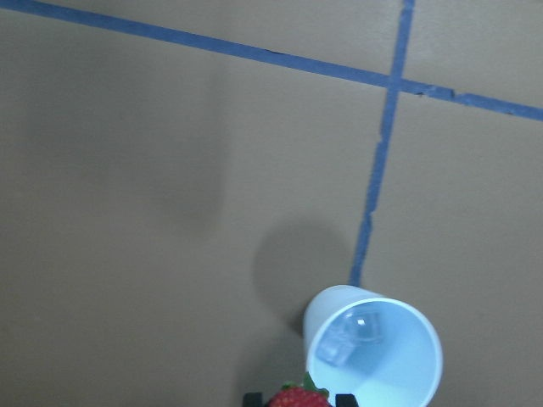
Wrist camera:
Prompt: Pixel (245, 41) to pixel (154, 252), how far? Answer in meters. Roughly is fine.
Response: Approximately 0.17 meters

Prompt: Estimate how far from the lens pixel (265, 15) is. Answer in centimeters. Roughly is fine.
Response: Approximately 30 centimeters

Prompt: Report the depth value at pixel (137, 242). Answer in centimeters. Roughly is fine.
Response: Approximately 29 centimeters

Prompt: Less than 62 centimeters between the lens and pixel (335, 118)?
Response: Yes

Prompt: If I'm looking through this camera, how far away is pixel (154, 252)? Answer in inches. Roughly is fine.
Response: Approximately 12 inches

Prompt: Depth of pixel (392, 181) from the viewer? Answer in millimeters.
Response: Approximately 306 millimeters

